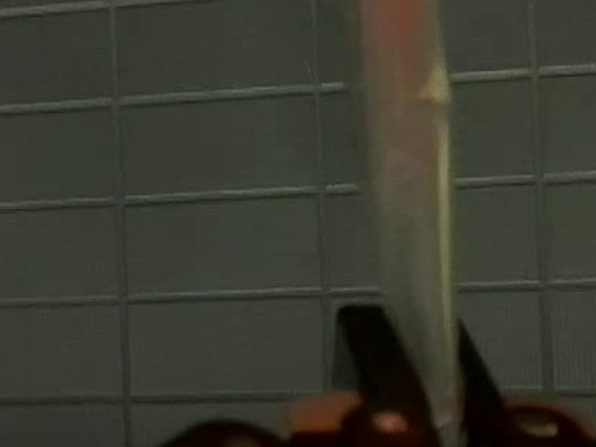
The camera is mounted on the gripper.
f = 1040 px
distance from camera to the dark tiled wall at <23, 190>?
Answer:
That's 50.3 cm.
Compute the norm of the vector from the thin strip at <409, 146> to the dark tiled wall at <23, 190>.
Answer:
My estimate is 38.5 cm.
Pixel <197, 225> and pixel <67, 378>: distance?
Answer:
Straight line: 9.8 cm.
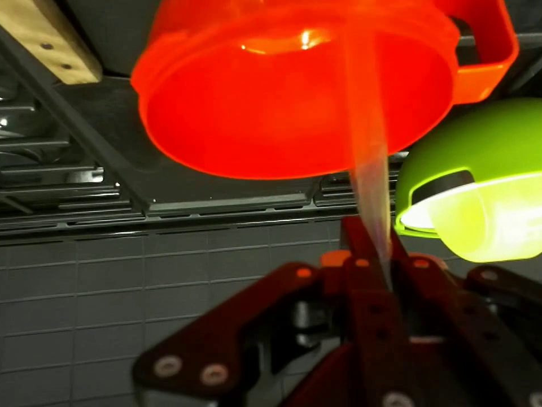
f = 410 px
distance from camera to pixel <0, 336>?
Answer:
That's 60.9 cm.
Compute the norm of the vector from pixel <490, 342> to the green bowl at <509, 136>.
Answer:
My estimate is 24.5 cm.
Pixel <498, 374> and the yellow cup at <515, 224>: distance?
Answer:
Straight line: 27.8 cm.
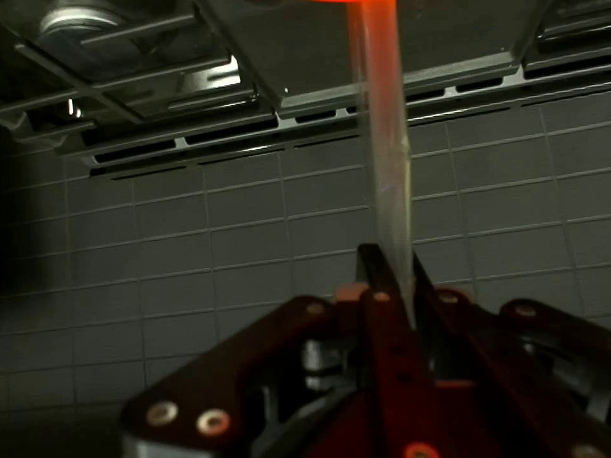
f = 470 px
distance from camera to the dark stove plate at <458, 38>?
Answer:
That's 38.1 cm.
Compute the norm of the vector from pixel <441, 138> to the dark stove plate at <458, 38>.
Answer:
My estimate is 15.2 cm.
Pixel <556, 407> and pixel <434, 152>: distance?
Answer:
Straight line: 46.6 cm.
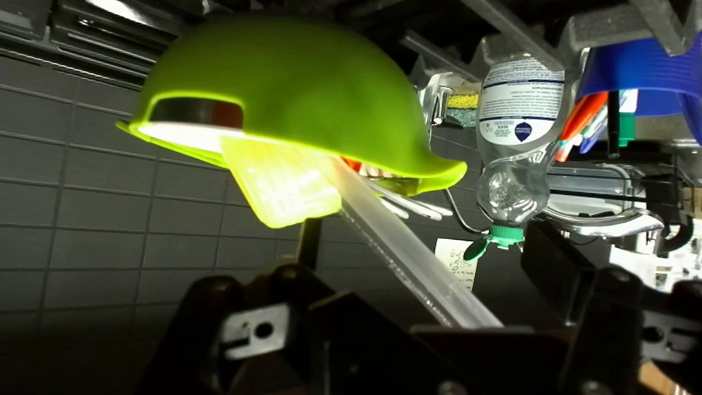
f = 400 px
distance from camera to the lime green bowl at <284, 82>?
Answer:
That's 18.3 cm.
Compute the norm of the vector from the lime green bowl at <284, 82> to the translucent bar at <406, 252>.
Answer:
My estimate is 9.3 cm.
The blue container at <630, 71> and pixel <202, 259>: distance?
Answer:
Straight line: 53.1 cm.
